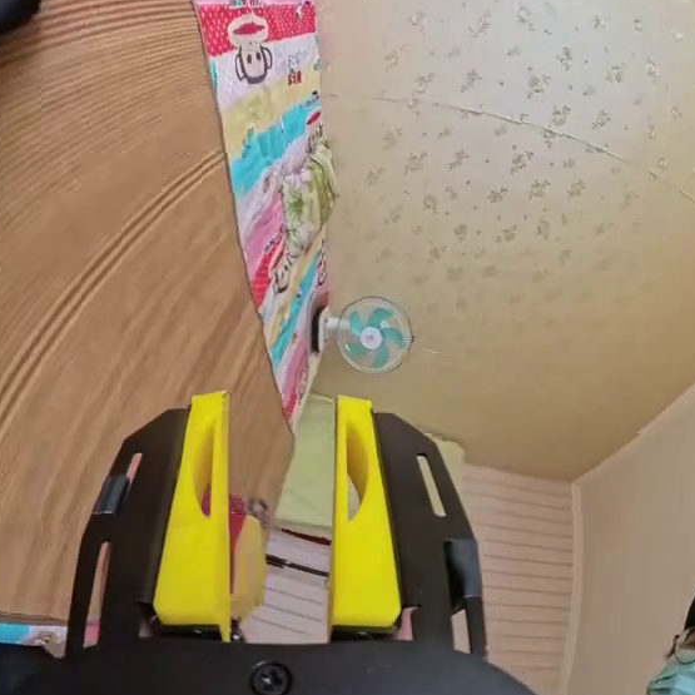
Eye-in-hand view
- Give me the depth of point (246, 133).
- approx. 0.639 m
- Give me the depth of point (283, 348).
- approx. 1.144 m
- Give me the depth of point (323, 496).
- approx. 2.052 m
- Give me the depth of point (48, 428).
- approx. 0.270 m
